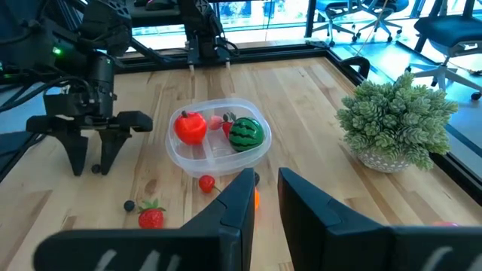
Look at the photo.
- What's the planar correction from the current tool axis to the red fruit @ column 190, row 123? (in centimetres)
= left: 10.7 / down: 7.3
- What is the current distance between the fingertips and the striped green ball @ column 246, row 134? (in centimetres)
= 28.7
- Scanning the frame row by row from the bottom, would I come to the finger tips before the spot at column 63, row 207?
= no
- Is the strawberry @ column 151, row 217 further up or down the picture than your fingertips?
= down
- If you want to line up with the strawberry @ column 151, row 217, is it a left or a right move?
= left
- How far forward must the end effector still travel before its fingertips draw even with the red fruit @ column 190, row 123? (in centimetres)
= 30.7
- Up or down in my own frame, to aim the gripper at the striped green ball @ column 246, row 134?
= down
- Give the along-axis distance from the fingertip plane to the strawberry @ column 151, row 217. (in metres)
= 0.157
